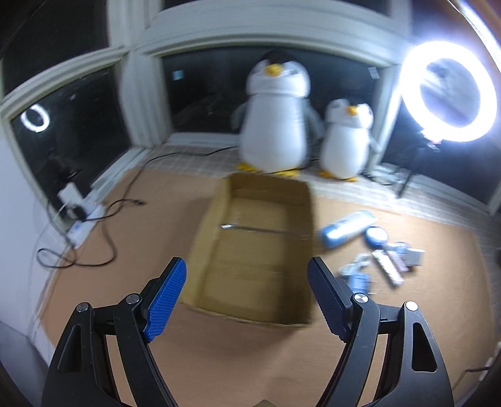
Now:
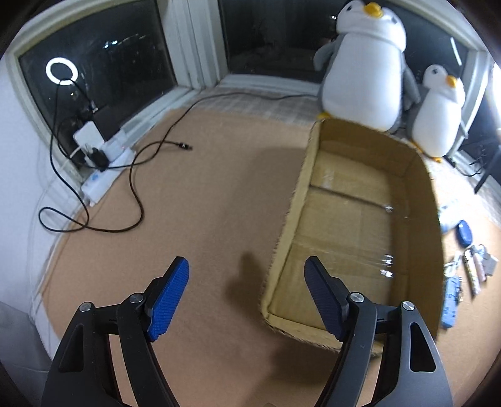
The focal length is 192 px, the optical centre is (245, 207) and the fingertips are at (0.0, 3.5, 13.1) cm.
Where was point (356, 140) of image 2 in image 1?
[258, 185]
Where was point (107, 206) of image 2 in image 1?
[88, 248]
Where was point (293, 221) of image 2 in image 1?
[204, 250]
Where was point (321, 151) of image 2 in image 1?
[234, 196]
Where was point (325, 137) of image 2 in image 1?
[235, 187]
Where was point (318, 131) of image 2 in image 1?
[226, 184]
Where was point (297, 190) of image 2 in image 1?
[201, 231]
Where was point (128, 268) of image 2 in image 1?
[107, 292]
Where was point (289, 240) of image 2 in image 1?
[202, 263]
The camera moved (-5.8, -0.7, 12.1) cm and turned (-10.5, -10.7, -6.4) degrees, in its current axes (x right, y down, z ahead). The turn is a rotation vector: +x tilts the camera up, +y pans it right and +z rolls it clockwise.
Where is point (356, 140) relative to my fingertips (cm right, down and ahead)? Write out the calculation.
Match in image 1: (258, 185)
Lens distortion: too large to triangulate
Depth ≈ 23.7 cm
Right of the camera ≈ 16.3 cm
Down from the camera ≈ -9.9 cm
Offset = (right, down, depth) - fingertips = (16.3, -9.9, 23.7) - (0.0, 3.5, 13.1) = (16.3, -13.4, 10.6) cm
Between the fingers? no
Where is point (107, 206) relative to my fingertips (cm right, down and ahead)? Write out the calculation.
Match in image 1: (88, 248)
Lens distortion: too large to triangulate
Depth ≈ 25.7 cm
Right of the camera ≈ -22.8 cm
Down from the camera ≈ -0.2 cm
Offset = (right, down, depth) - fingertips = (-22.8, -0.2, 25.7) - (0.0, 3.5, 13.1) = (-22.8, -3.7, 12.6) cm
Between the fingers? no
